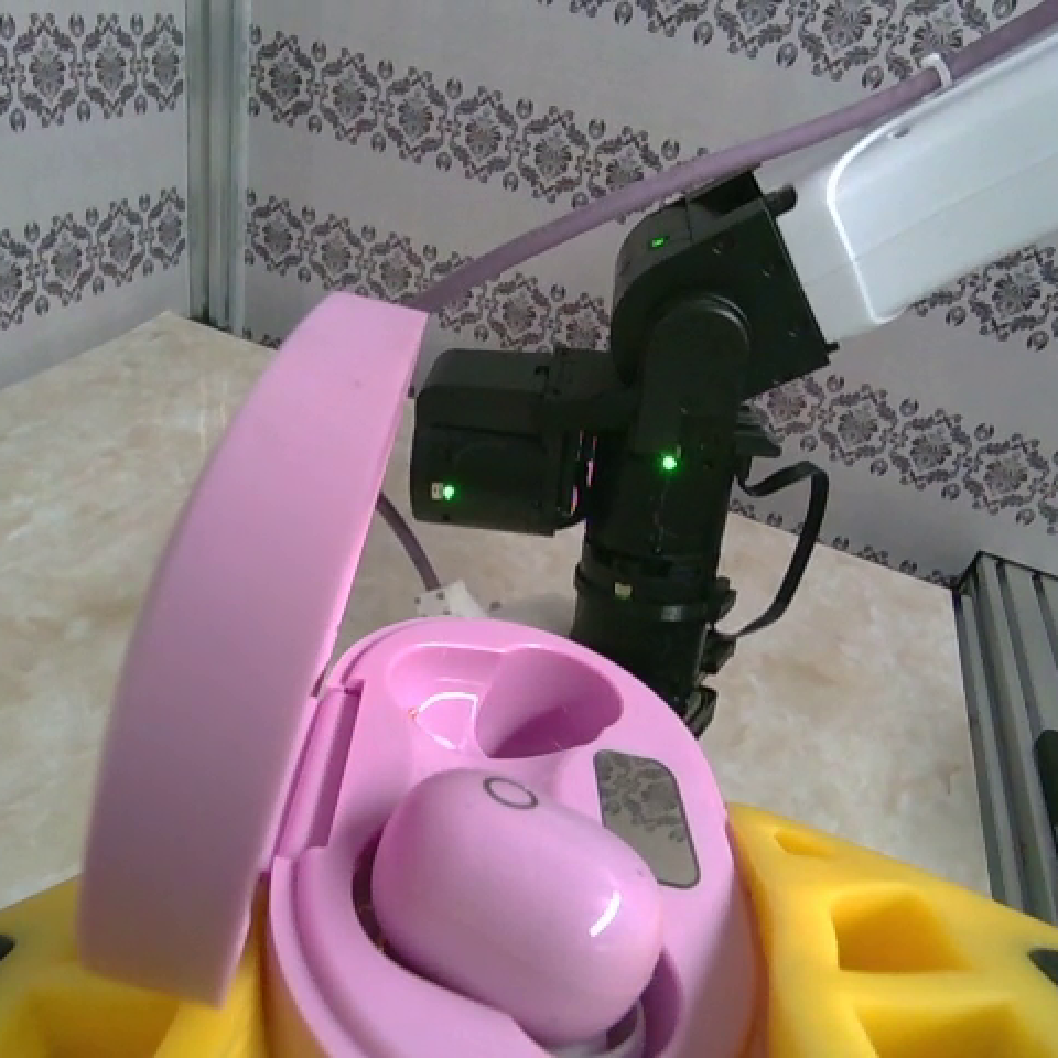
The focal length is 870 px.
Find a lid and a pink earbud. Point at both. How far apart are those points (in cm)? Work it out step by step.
Lid: at (245, 605), depth ≈ 5.4 cm
Pink earbud: at (510, 898), depth ≈ 5.9 cm
Gap in the image plane ≈ 2.6 cm
Depth gap = 5.9 − 5.4 = 0.5 cm
Total distance = √(gap in the image plane² + depth gap²) = √(2.6² + 0.5²) = 2.6 cm
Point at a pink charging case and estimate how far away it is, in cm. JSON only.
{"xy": [258, 765], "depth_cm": 5.3}
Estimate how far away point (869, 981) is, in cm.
6.2
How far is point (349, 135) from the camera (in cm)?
72.8
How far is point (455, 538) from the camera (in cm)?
59.2
